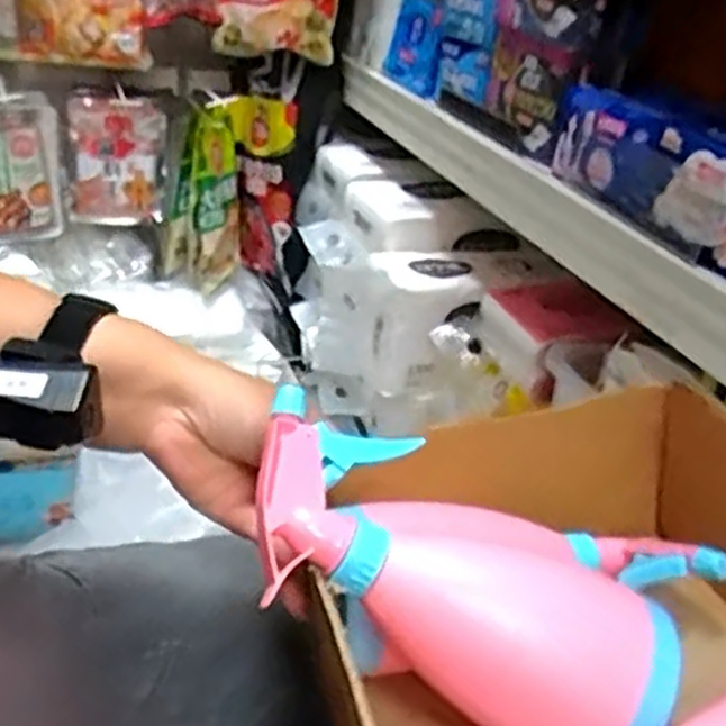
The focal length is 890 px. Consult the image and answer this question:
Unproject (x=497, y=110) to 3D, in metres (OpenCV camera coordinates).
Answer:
(0.143, -0.270, 0.933)

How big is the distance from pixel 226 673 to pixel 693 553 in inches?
10.60

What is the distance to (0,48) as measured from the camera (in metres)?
1.096

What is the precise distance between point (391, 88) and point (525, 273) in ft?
1.017

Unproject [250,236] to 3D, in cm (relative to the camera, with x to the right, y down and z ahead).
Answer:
(-16.8, -19.0, 133.1)

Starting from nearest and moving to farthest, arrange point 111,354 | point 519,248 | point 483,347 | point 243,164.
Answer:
1. point 111,354
2. point 483,347
3. point 519,248
4. point 243,164

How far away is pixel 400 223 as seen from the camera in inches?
42.39

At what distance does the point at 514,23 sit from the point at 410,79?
10.29 inches

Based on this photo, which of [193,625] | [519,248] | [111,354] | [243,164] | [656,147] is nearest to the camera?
[111,354]

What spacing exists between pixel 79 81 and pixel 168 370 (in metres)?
0.992

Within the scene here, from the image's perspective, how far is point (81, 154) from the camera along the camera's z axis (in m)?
1.236

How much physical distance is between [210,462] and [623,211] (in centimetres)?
44.6

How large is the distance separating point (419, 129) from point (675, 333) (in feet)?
1.637

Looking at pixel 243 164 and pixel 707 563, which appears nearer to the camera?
pixel 707 563

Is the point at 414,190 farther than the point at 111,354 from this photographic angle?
Yes

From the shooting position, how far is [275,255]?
51.05 inches

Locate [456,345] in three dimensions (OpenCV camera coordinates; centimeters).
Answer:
(10.8, -2.0, 101.1)

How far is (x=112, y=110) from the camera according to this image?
1197mm

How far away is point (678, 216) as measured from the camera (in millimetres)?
668

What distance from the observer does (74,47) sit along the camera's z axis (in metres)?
1.130

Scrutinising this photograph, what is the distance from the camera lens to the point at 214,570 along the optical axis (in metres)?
0.560

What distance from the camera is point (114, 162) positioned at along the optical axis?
4.074 feet

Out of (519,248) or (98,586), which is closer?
(98,586)
